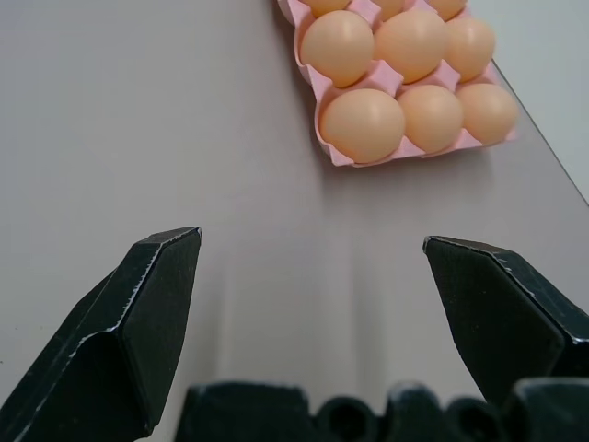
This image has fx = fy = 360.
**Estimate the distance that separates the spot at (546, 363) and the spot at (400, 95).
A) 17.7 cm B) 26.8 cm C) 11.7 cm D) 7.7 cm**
A

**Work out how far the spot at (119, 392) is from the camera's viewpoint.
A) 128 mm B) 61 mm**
B

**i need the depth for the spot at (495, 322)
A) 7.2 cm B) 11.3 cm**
A

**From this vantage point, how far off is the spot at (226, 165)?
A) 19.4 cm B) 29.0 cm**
A

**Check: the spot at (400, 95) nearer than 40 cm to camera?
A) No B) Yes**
B

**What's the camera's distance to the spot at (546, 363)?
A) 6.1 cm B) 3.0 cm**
A

